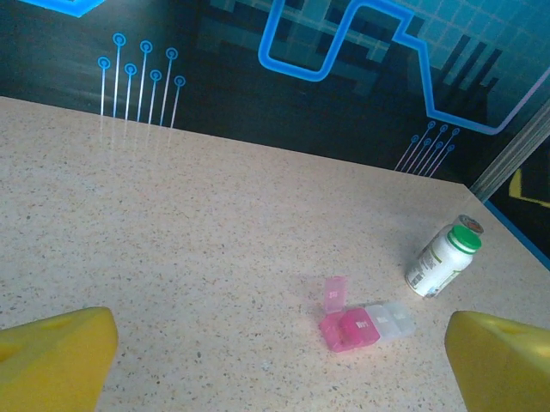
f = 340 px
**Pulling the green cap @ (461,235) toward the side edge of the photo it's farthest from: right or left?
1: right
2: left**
2

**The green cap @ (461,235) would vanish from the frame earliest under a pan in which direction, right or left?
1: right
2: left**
2

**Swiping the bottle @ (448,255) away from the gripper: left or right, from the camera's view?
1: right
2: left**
1

